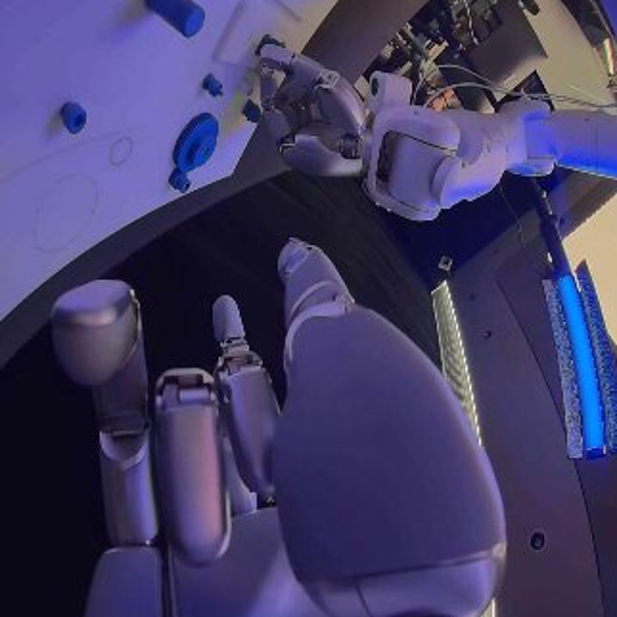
The distance between the lens and the spot at 502,443 is 106.3 cm.
Between the spot at 478,366 and the spot at 238,179, the nearer to the camera turns out to be the spot at 238,179.
Seen from the camera, the spot at 242,69 lies at a depth of 24.2 cm.
The depth of the spot at 131,135 is 17.4 cm.
In this image, the depth of the spot at 159,135 is roughly 20.9 cm.
The 3D distance between the spot at 250,167 and the spot at 478,366 comes to 172.5 cm.
In camera coordinates, the spot at 250,167 has a depth of 50.2 cm.
The distance of the spot at 131,135 from the spot at 502,443 is about 162.6 cm.
